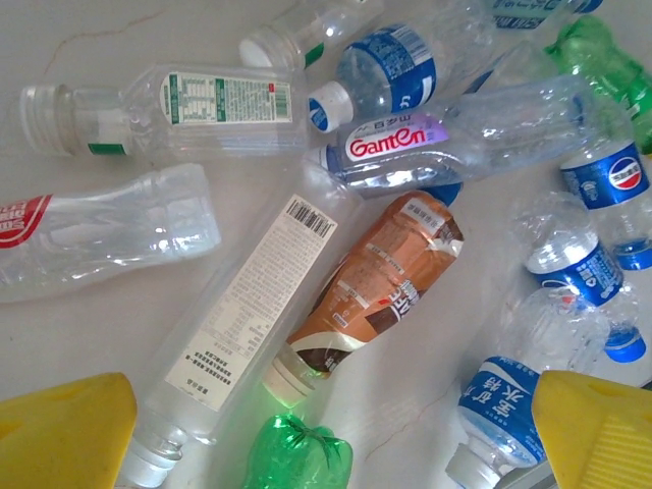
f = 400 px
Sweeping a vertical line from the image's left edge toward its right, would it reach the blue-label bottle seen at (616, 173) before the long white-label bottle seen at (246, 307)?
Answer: no
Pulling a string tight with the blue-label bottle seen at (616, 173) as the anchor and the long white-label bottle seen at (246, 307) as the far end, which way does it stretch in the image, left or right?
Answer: left
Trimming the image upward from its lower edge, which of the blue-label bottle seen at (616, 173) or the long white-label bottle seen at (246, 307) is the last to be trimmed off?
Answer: the blue-label bottle
